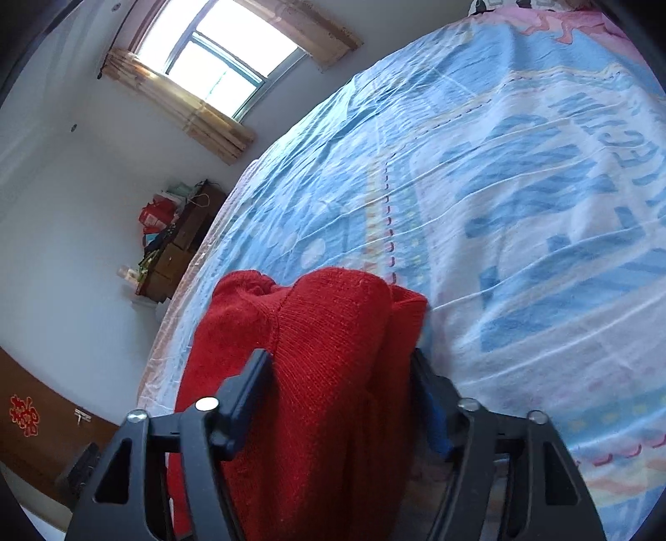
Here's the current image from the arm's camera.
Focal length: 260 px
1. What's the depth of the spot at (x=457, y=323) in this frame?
Roughly 10.7 centimetres.
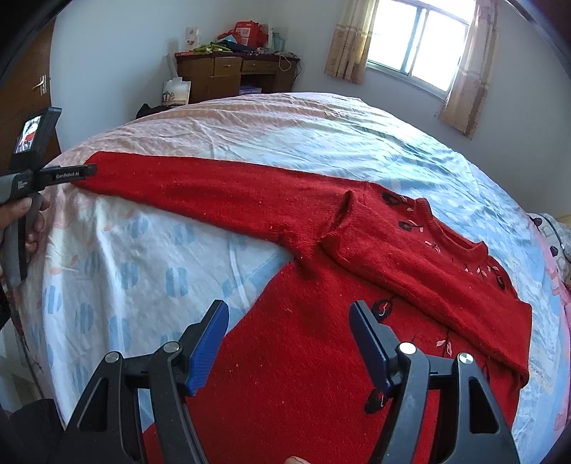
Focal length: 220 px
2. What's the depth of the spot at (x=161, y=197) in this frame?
Roughly 22.5 centimetres.
